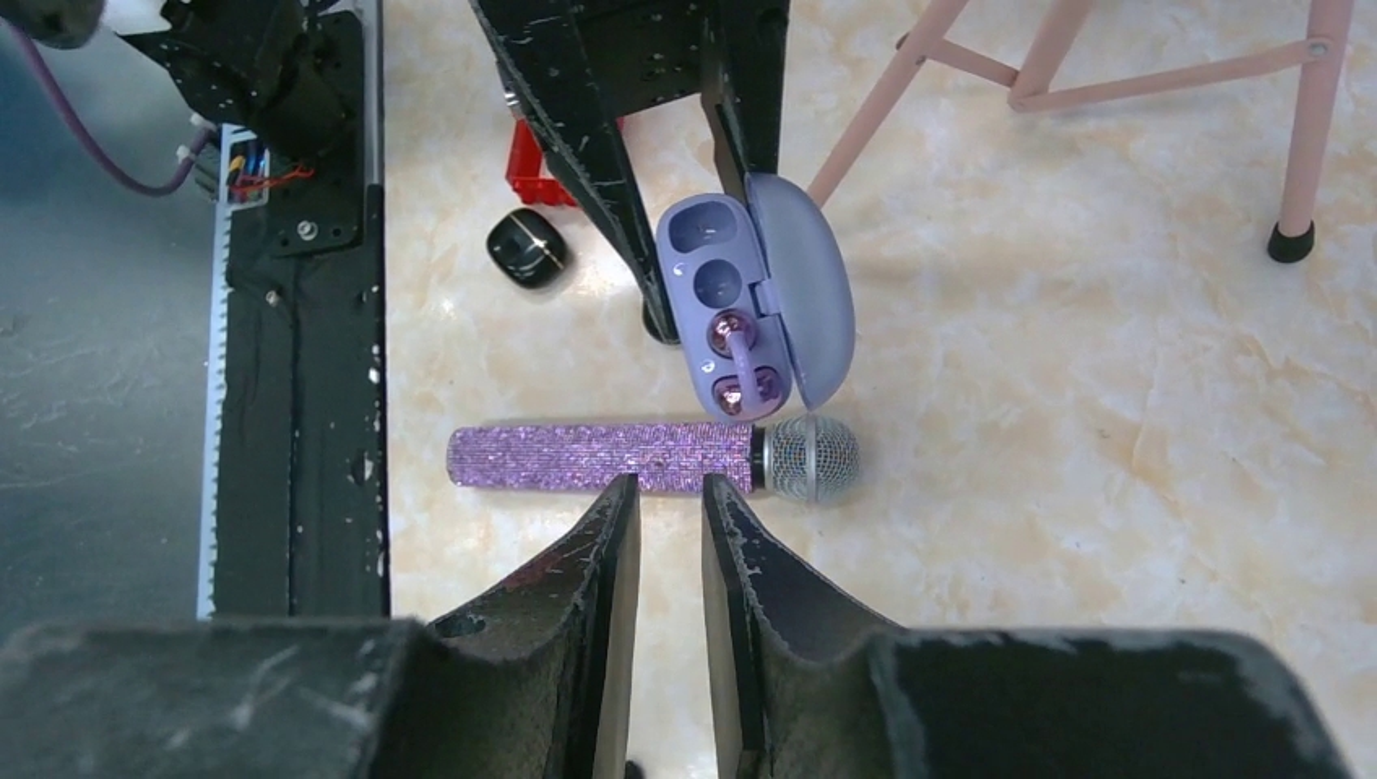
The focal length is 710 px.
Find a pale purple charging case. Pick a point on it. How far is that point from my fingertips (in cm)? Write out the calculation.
Where the fingertips would meet: pixel (670, 491), depth ≈ 14.9 cm
Pale purple charging case: pixel (747, 255), depth ≈ 18.7 cm
Ahead = object depth - fingertip depth = 18.7 - 14.9 = 3.8 cm
Right of the fingertips ≈ 2.0 cm
Down from the fingertips ≈ -5.7 cm
Total distance = sqrt(ahead^2 + right^2 + down^2) = sqrt(3.8^2 + 2.0^2 + (-5.7)^2) = 7.1 cm
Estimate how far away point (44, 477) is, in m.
0.489
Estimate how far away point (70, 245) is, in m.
0.533
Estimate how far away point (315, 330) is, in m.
0.486
